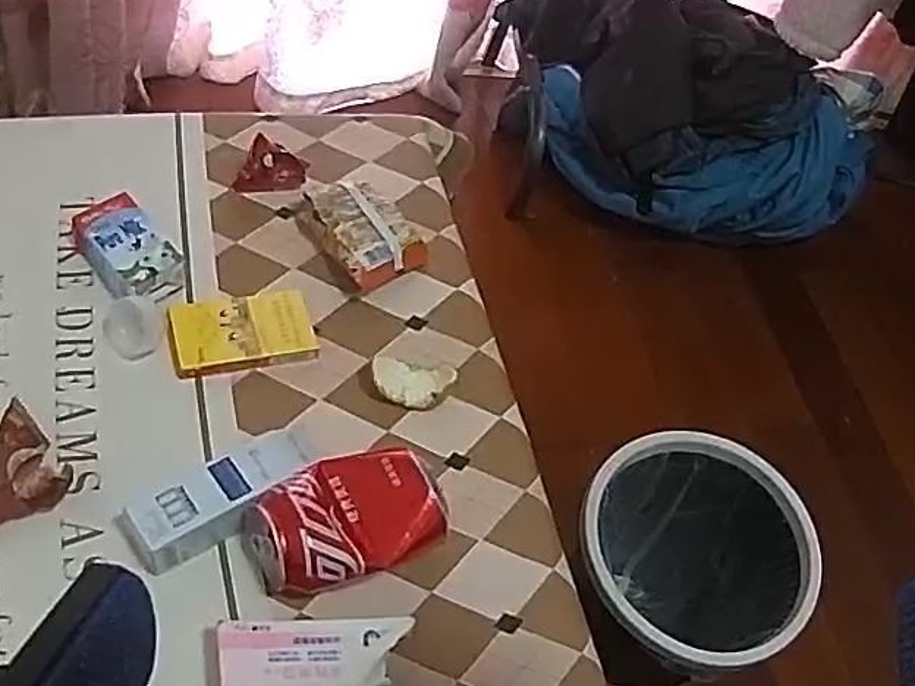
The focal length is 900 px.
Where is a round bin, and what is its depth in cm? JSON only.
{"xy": [701, 568], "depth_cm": 98.5}
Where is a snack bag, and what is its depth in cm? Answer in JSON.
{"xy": [364, 230], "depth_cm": 68.0}
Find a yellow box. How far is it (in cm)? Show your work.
Pixel: (239, 333)
Endpoints: (168, 343), (313, 321)
Apparent size = √((313 - 168)² + (343 - 321)²) = 147 px
True size ≈ 10.6 cm
Depth = focal length × true size / apparent size = 900 × 10.6 / 147 = 64.9 cm
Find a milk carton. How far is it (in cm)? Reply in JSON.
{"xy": [126, 245], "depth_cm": 60.6}
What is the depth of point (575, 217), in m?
1.493
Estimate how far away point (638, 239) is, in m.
1.503
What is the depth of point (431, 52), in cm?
150.1
